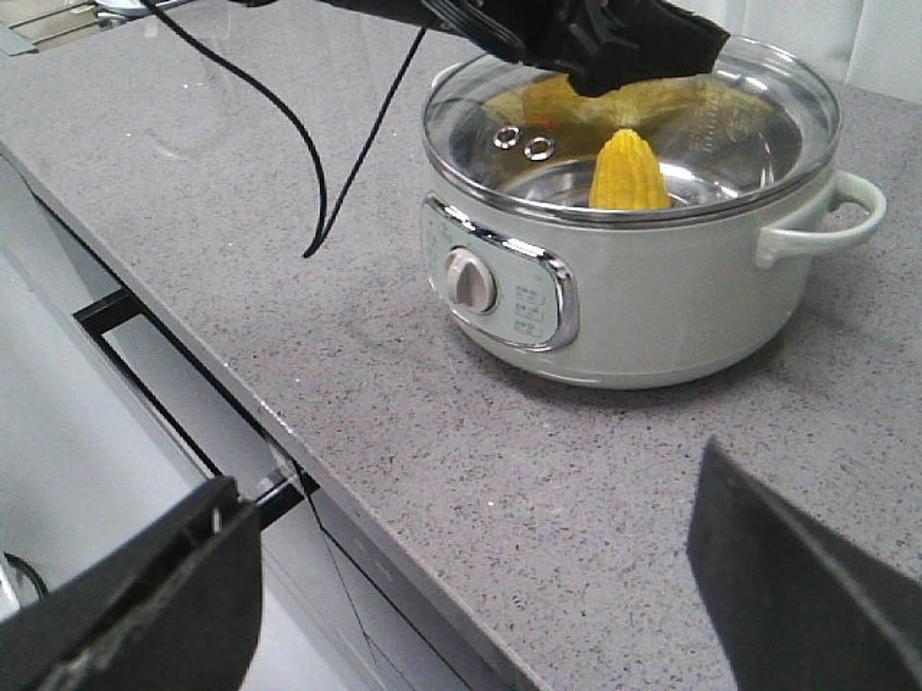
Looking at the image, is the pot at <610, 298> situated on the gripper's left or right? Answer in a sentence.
From the hand's current position, the pot at <610, 298> is to the right.

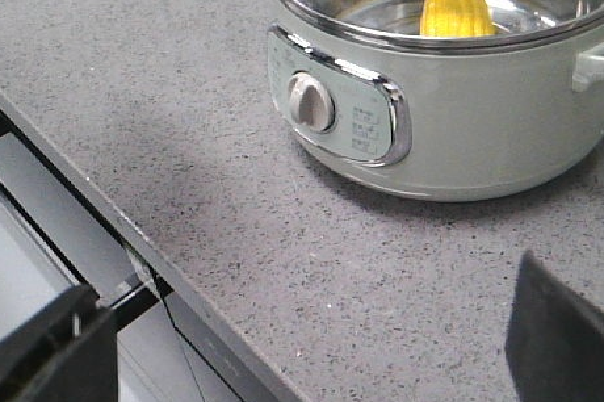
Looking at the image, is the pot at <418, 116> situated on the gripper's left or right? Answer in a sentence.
From the hand's current position, the pot at <418, 116> is to the right.

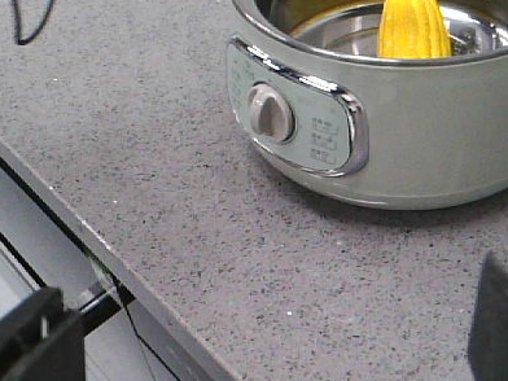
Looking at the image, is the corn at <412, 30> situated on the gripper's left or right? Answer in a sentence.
From the hand's current position, the corn at <412, 30> is to the right.

